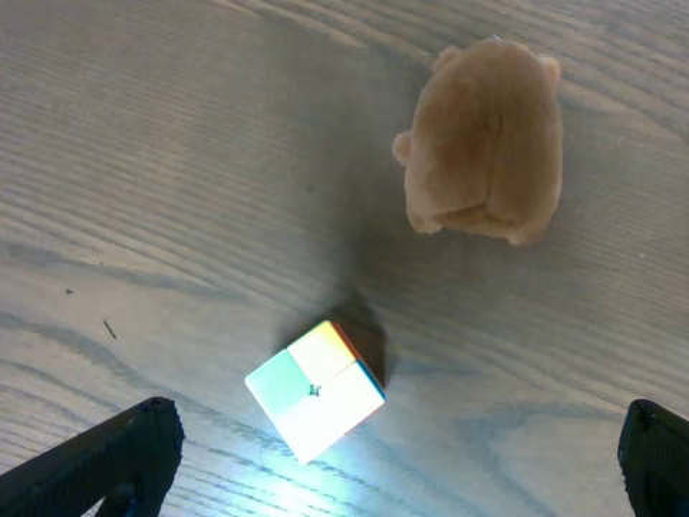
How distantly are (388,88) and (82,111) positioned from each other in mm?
199

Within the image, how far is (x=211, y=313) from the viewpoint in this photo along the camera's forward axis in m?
0.289

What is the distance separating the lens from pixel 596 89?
0.970 ft

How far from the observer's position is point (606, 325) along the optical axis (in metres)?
0.268

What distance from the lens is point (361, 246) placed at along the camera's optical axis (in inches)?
11.38

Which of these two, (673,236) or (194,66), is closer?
(673,236)

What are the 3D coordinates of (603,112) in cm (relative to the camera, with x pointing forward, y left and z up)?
(29.3, -17.2, 9.7)

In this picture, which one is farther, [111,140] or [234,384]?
[111,140]

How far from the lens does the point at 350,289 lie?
28.5 cm

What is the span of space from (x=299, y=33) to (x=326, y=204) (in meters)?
0.122

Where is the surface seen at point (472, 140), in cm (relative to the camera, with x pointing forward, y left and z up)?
(21.7, -6.1, 5.6)

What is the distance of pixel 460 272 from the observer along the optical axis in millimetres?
281

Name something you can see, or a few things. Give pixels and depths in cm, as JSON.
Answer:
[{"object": "small multicoloured cube", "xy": [316, 388], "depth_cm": 22.5}, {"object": "plush", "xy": [487, 138], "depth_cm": 21.6}]

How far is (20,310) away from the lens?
0.980ft

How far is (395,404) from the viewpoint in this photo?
0.271 metres

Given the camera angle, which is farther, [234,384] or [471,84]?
[234,384]

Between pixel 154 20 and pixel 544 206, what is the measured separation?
28.4 cm

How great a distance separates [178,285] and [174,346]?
3.7cm
